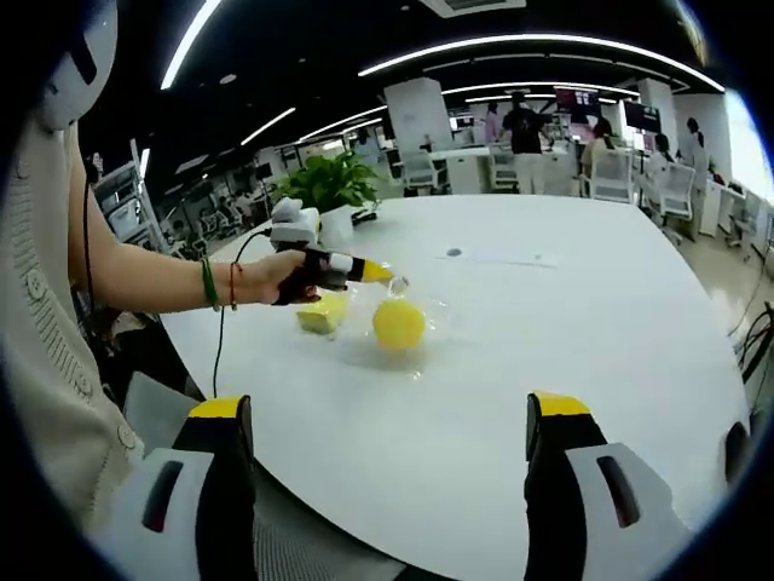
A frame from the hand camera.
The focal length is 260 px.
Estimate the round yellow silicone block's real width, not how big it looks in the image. About 7.7 centimeters
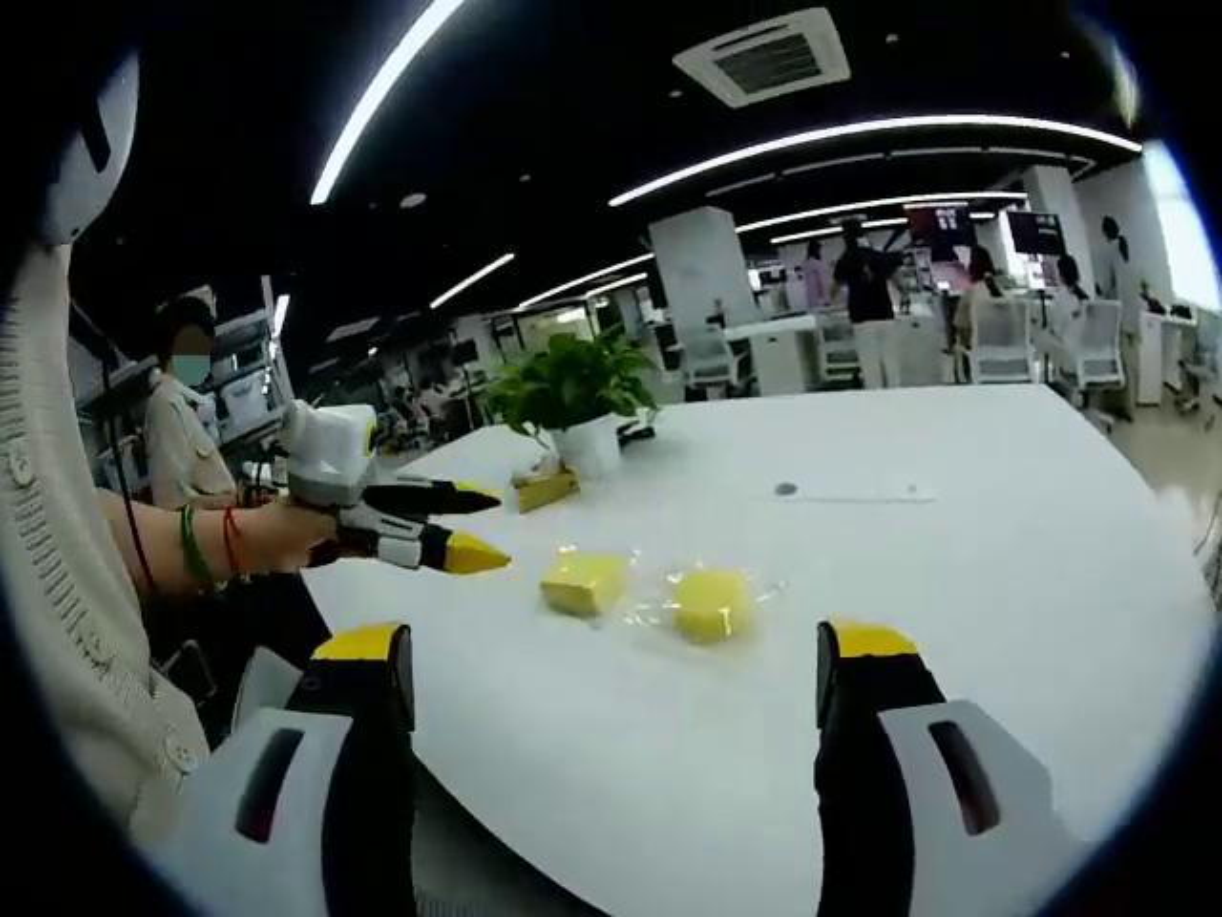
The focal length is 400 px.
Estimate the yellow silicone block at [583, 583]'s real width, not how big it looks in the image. About 9.9 centimeters
